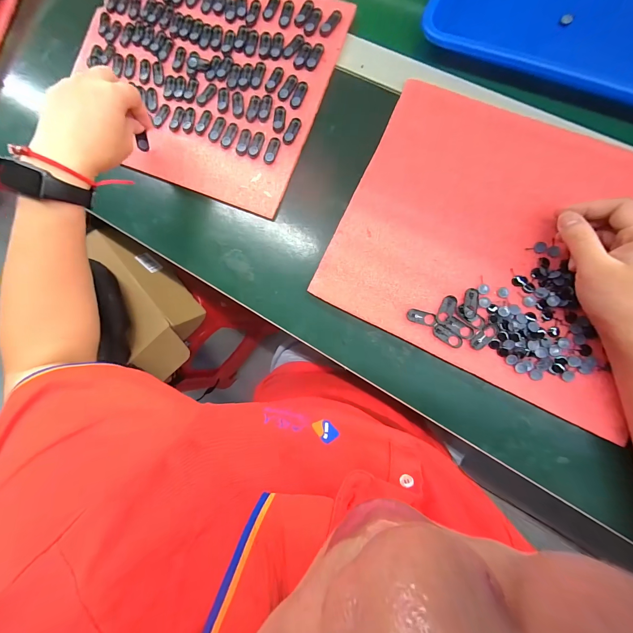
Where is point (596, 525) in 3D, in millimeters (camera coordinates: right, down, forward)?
(267, 199, 277)

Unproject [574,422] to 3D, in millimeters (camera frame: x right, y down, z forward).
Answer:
(252, 104, 284)

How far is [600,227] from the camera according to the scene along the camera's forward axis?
0.270m

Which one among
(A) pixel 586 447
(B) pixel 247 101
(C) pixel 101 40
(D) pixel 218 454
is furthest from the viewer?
(C) pixel 101 40

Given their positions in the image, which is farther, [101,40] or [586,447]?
[101,40]

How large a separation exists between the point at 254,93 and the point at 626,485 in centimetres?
57.2

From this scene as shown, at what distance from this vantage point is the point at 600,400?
28.1 centimetres

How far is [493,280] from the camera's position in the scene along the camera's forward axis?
30.1 centimetres

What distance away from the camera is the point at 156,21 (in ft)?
1.247

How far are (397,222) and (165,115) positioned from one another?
1.059 ft

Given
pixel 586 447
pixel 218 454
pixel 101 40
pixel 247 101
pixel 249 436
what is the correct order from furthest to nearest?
pixel 101 40, pixel 247 101, pixel 586 447, pixel 249 436, pixel 218 454

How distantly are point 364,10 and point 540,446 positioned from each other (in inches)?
23.64

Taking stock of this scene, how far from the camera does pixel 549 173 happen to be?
1.015 ft

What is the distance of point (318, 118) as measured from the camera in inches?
13.85

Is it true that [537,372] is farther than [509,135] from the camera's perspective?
No

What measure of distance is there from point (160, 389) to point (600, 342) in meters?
0.414

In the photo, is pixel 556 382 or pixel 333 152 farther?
pixel 333 152

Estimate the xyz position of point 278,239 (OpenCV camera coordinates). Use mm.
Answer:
(-45, -91, 347)

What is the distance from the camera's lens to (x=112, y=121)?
0.923 ft

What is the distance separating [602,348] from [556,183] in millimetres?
174

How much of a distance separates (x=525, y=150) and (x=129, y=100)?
1.385 ft

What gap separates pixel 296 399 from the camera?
30.7 centimetres

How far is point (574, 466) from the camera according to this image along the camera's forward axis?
0.284 metres
